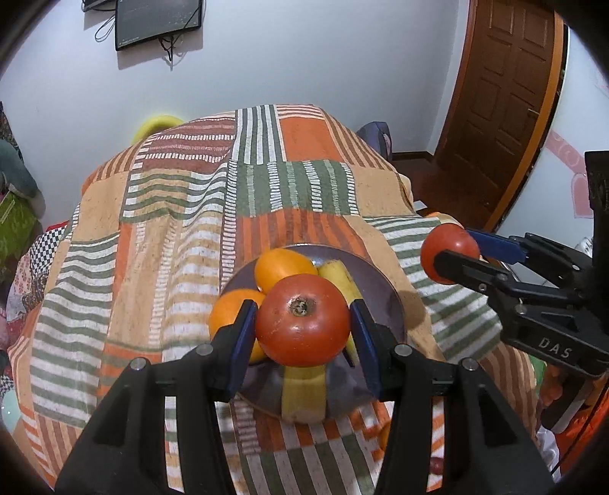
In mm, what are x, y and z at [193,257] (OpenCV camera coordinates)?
(-130, 13, 251)

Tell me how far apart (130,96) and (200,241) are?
1.053 meters

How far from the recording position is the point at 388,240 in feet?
1.010

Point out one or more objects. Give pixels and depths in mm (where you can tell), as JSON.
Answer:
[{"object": "red tomato", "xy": [302, 319], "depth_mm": 97}, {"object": "dark purple plate", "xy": [382, 297], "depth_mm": 235}, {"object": "wooden door", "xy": [502, 95]}, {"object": "striped patchwork blanket", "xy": [171, 243], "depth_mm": 285}]

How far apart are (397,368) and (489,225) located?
1.338 m

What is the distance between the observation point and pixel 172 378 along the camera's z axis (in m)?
0.060

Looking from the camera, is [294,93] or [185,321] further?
[294,93]

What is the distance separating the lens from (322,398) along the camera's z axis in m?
0.146

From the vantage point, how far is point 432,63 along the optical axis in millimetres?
1177

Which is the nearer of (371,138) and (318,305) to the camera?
(318,305)

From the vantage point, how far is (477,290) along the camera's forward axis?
103mm

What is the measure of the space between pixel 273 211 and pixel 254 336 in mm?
241

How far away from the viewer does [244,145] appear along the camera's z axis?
1.319ft

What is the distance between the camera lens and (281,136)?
452 millimetres

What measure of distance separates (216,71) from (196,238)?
40.08 inches

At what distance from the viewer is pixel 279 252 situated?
0.224 m

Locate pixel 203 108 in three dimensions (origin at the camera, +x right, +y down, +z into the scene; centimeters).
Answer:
(-50.3, -67.3, 92.7)

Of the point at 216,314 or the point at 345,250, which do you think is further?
the point at 345,250
